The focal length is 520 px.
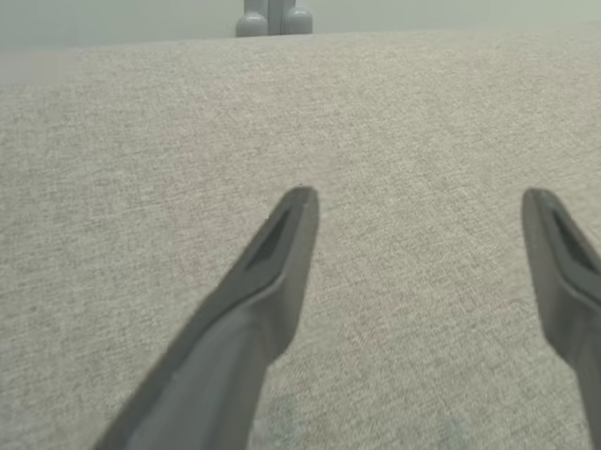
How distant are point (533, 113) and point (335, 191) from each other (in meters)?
0.137

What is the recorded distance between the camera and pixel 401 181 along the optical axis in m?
0.211

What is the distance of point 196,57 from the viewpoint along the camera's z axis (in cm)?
27.7

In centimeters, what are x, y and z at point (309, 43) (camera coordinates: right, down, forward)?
(0.6, -10.5, 29.8)

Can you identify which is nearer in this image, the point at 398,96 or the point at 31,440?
the point at 31,440

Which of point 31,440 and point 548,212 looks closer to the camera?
point 548,212

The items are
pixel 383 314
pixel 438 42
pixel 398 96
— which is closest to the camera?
pixel 383 314

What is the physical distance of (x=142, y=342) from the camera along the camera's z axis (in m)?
0.155

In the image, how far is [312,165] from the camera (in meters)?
0.214

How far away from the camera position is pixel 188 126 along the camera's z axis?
22.8 cm

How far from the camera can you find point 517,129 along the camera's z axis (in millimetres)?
250

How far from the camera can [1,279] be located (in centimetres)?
16.8

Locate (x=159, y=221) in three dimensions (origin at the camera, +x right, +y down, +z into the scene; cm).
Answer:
(-4.6, -0.2, 18.7)

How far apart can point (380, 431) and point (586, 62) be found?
12.12 inches

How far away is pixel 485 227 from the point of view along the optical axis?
19.5 cm

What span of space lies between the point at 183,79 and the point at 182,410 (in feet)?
0.708

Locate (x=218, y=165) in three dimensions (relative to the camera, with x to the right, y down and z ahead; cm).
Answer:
(-3.1, -2.3, 21.0)

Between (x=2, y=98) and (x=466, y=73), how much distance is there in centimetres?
23.0

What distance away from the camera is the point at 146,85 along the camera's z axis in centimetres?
25.3

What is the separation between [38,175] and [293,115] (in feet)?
0.336

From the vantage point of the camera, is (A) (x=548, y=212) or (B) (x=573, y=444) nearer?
(A) (x=548, y=212)

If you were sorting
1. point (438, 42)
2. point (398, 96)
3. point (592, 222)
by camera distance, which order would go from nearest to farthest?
point (592, 222), point (398, 96), point (438, 42)
